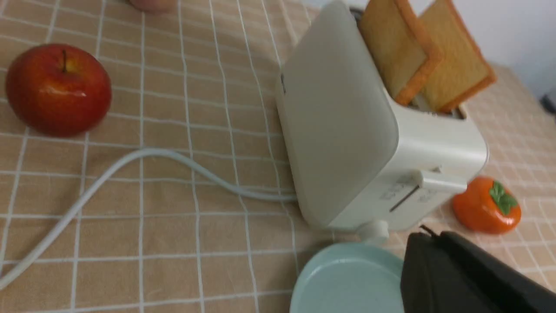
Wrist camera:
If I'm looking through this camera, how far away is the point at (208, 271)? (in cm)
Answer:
Somewhere near 34.5 cm.
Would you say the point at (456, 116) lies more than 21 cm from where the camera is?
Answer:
yes
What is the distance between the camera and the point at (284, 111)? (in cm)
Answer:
Roughly 47.0 cm from the viewpoint.
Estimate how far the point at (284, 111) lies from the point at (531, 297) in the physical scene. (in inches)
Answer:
Roughly 15.7 in in a straight line.
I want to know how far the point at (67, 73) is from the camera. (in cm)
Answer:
Depth: 31.3 cm.
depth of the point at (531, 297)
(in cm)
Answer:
8.5 cm, roughly.
